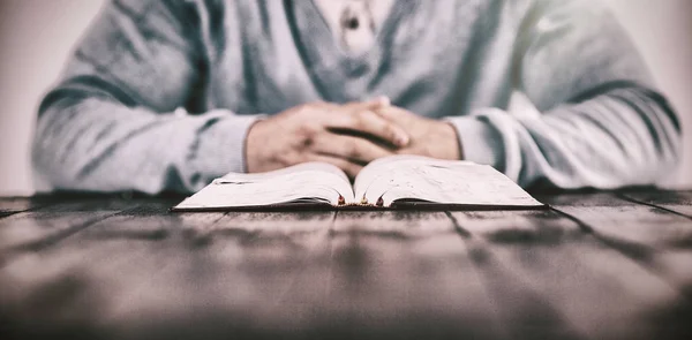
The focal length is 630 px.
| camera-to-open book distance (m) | 0.515 |
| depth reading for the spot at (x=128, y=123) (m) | 0.630 |
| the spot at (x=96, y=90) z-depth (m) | 0.689 |
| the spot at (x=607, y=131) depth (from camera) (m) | 0.633 |
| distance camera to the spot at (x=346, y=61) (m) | 0.742 |
